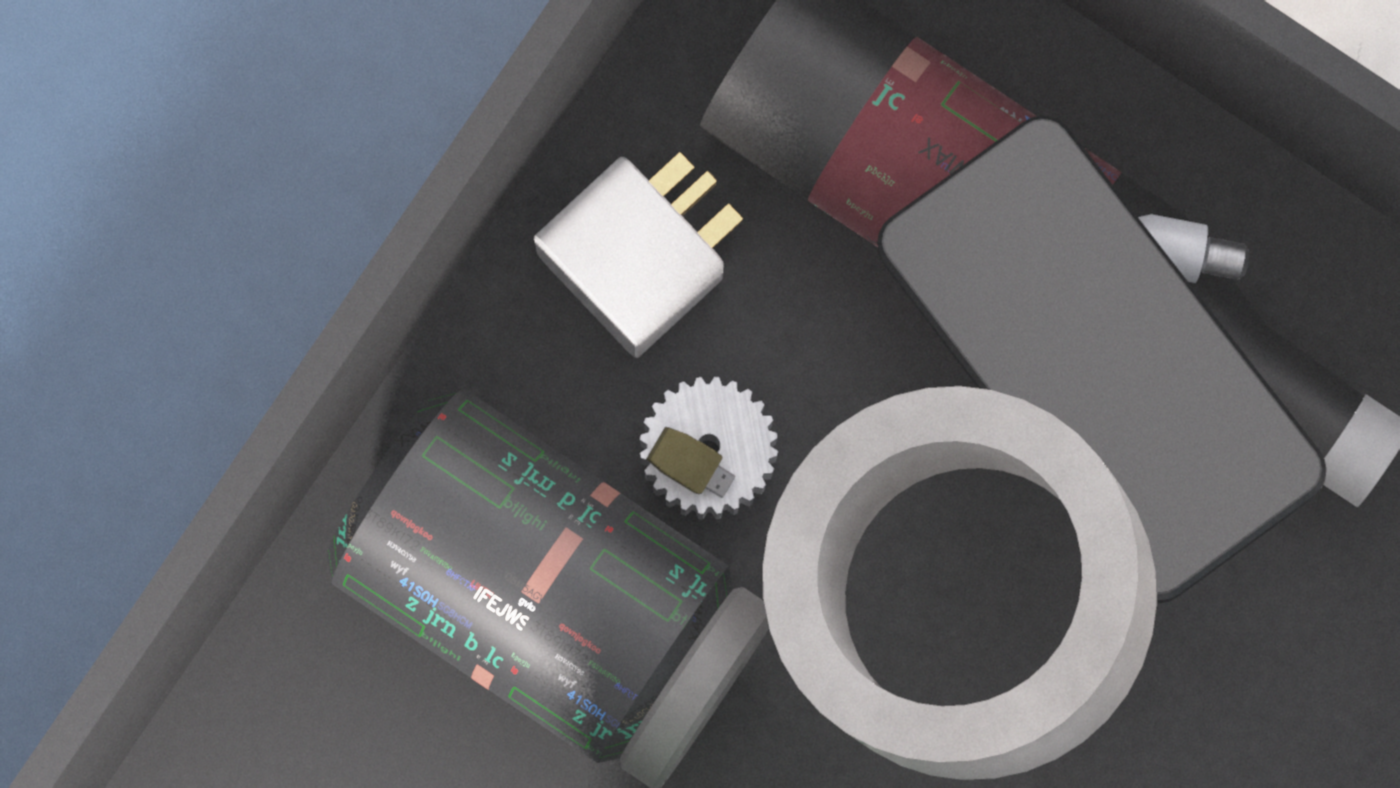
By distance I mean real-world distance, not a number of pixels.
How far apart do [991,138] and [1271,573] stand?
16.5 centimetres

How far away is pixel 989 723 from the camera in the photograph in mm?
1509

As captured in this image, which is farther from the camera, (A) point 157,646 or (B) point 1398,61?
(B) point 1398,61

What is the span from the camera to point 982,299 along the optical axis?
158.0 cm

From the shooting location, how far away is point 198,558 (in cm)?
153.6

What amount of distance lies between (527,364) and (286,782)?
5.86 inches

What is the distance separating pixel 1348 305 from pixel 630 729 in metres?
0.267

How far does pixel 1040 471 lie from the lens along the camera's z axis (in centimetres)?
151.8

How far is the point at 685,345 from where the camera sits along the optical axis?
1.662 metres

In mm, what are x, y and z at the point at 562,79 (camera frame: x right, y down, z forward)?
(-41, -94, 1607)

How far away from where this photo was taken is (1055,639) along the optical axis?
1.653m

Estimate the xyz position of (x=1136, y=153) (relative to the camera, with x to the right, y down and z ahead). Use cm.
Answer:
(13.6, -7.5, 167.0)

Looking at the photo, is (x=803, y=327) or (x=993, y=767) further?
(x=803, y=327)

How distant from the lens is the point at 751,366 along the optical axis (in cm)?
166.1

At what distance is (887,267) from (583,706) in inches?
6.23

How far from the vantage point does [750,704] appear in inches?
64.94
